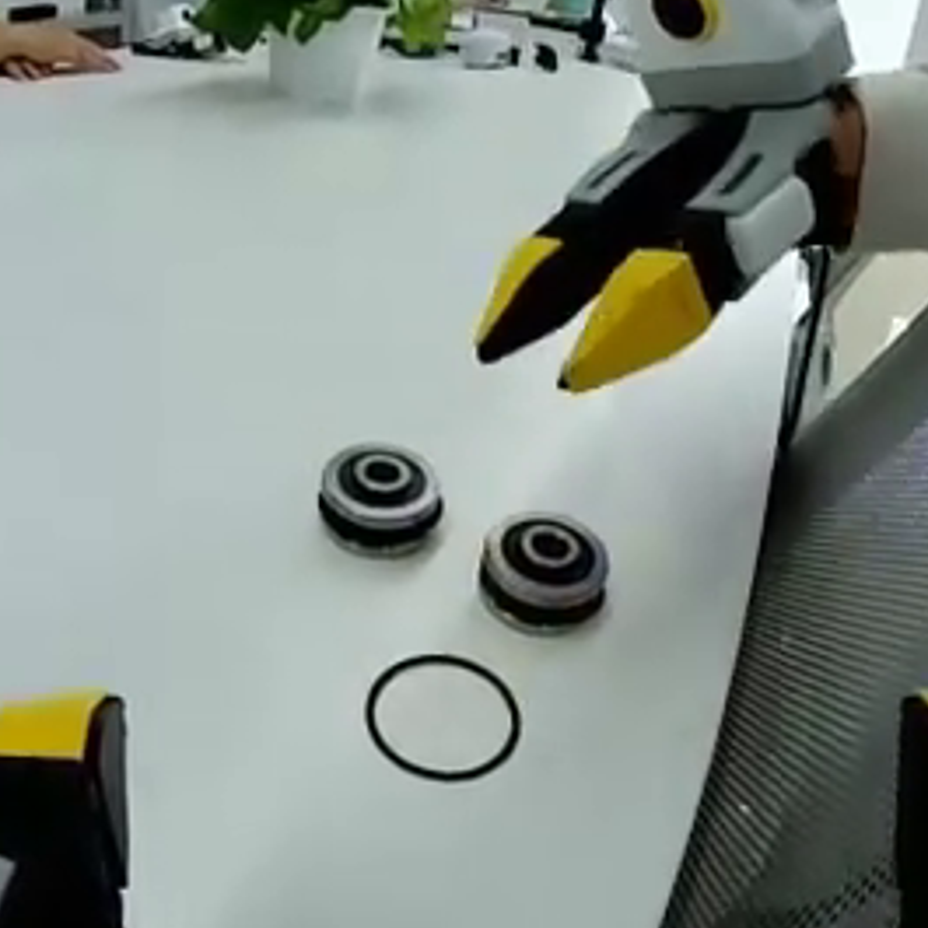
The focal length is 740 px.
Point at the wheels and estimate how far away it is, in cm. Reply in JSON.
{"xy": [379, 495], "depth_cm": 24.7}
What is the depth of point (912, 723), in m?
0.099
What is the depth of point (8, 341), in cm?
30.3
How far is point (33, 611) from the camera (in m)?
0.185
